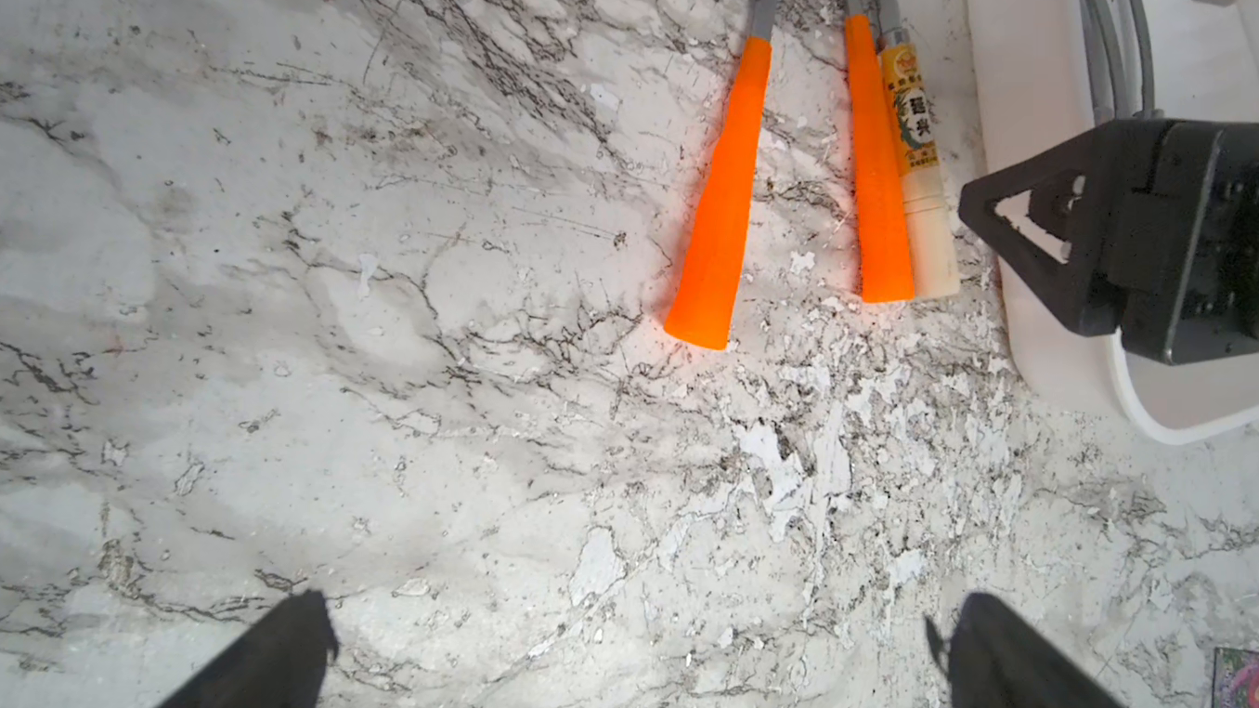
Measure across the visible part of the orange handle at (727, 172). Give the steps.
True size ≈ 14.5 cm
Opposite edges: (693, 344), (755, 37)
Size in the image = sqrt((755 - 693)^2 + (344 - 37)^2) = 313 px
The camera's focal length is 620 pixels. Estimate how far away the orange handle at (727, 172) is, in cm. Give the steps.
Depth = focal length * true size / size in the image = 620 * 14.5 / 313 = 28.7 cm
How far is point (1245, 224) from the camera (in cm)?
17.1
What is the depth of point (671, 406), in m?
0.288
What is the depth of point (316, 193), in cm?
23.7
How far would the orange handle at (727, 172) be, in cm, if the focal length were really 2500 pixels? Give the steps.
Depth = focal length * true size / size in the image = 2500 * 14.5 / 313 = 115.8 cm
